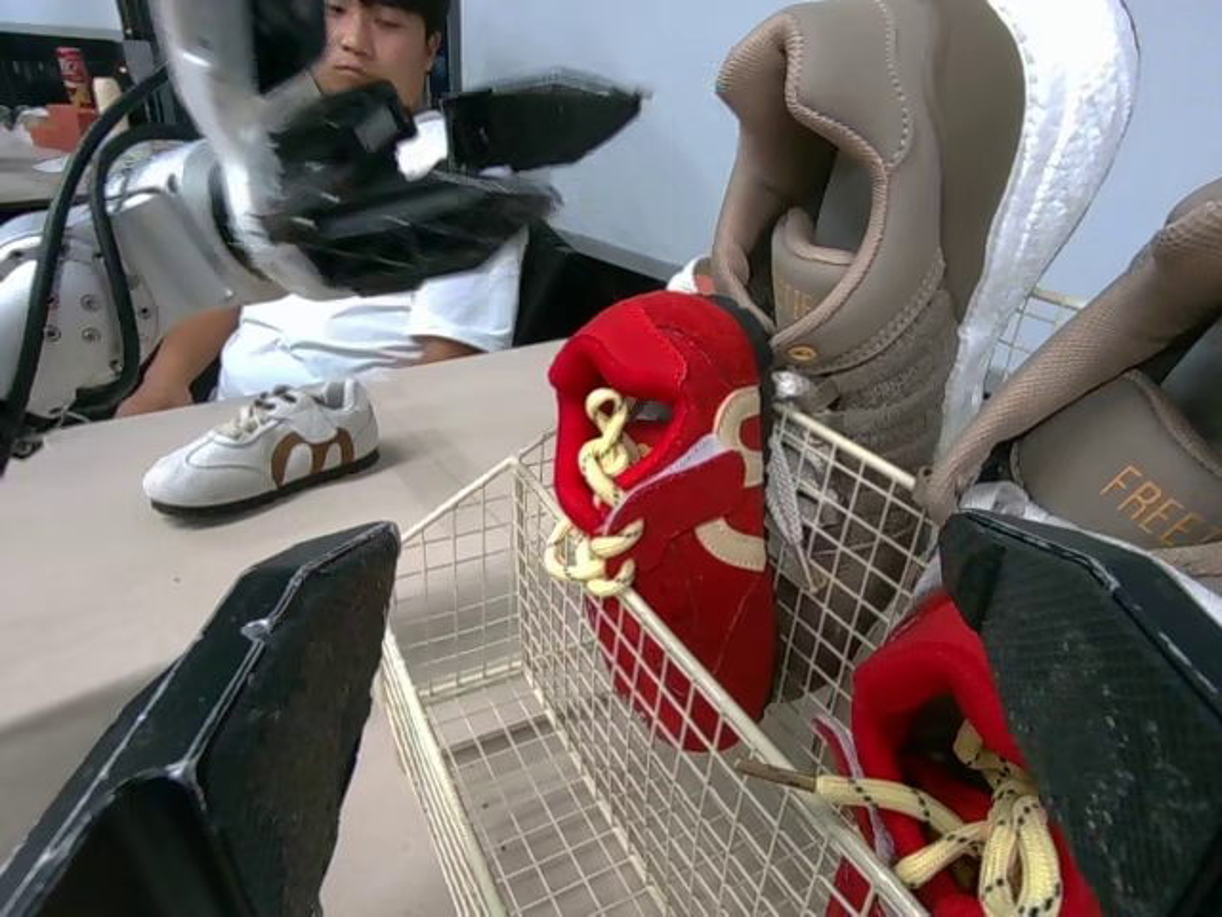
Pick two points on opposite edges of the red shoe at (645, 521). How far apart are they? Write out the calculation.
Actual size ~ 5.9 cm
Edges: (571, 523), (762, 520)
Size in pixels = sqrt((762 - 571)**2 + (523 - 520)**2) = 191 px
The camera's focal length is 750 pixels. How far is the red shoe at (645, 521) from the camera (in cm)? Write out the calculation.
Distance = focal length * actual size / size in pixels = 750 * 5.9 / 191 = 23.2 cm
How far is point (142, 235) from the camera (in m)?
0.256
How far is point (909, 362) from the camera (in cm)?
22.1
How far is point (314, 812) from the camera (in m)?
0.073
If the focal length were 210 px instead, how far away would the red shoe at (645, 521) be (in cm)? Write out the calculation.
Distance = focal length * actual size / size in pixels = 210 * 5.9 / 191 = 6.5 cm
